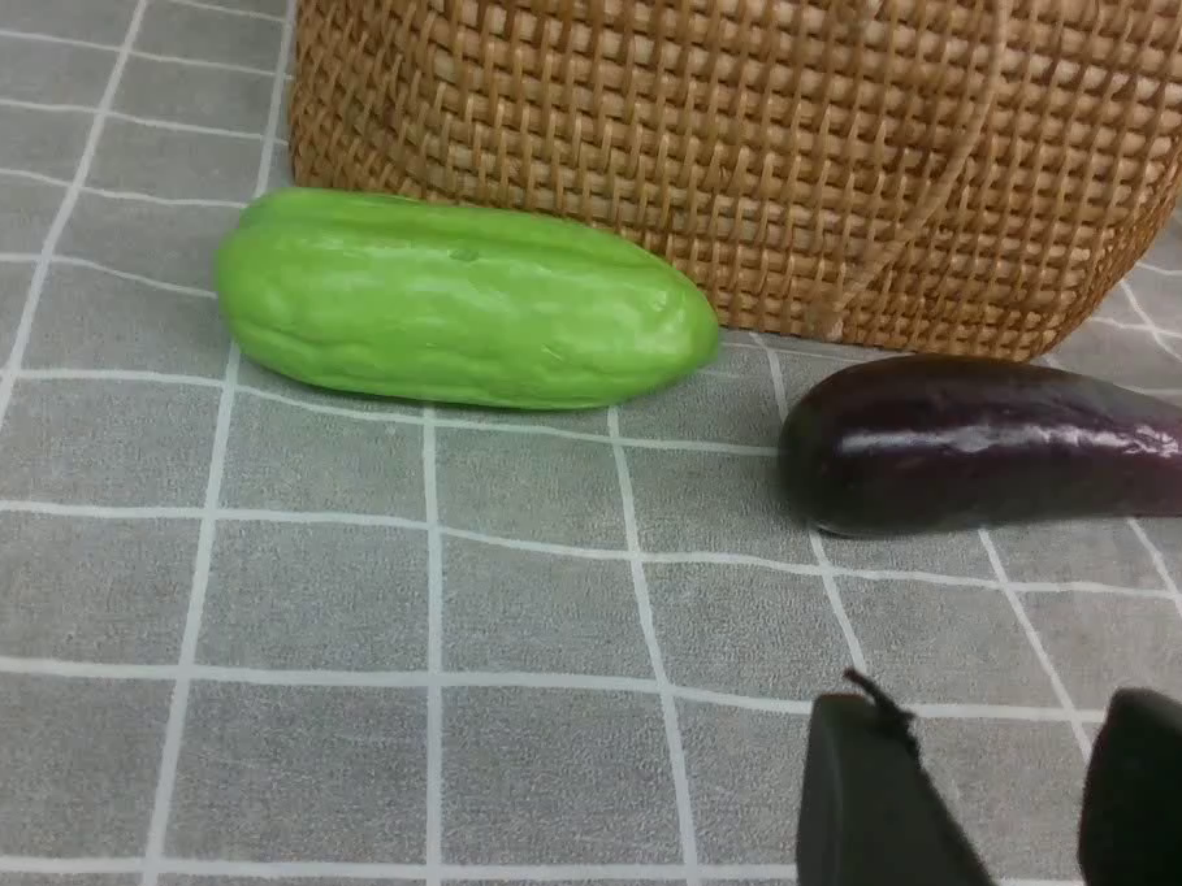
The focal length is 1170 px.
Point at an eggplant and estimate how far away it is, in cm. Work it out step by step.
Pixel: (1011, 443)
Opposite edges: (1032, 365), (1039, 521)
Apparent size = sqrt((1039 - 1032)^2 + (521 - 365)^2) = 156 px
True size ≈ 3.9 cm
Depth = focal length * true size / apparent size = 1170 * 3.9 / 156 = 29.2 cm
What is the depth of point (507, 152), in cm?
29.3
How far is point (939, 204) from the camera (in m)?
0.301
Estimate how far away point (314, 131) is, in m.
0.334
